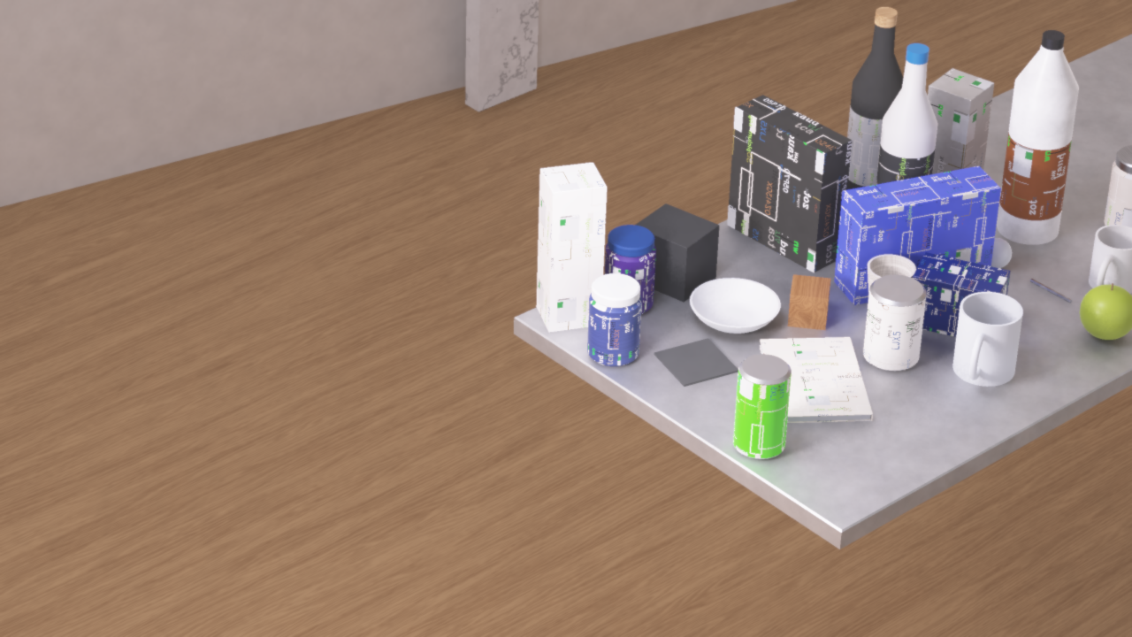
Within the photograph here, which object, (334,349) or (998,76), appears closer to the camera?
(334,349)

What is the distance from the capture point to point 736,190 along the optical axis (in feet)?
13.601

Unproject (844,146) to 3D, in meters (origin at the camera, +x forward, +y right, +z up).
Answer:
(4.009, 0.379, 0.234)

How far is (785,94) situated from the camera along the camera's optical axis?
20.875 feet

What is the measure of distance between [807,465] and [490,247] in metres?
2.173

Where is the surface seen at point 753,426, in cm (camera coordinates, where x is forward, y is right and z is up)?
(368.9, 23.4, -13.6)

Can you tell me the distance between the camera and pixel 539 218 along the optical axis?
12.840ft

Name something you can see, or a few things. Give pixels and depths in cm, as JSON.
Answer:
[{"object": "book", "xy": [822, 379], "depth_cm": 385.2}, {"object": "tile", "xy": [696, 362], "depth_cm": 389.1}]

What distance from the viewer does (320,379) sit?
541.1 cm

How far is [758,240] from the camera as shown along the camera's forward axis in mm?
4150

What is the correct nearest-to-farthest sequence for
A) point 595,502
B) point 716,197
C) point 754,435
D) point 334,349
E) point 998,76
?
point 754,435 < point 595,502 < point 334,349 < point 716,197 < point 998,76

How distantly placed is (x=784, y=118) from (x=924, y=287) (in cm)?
34.9

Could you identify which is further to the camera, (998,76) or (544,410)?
(998,76)

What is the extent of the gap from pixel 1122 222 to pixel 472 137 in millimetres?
2239

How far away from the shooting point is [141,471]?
5.160 m

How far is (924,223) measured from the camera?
399.0 centimetres

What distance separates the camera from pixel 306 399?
5.358 m

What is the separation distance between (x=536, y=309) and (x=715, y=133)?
7.480ft
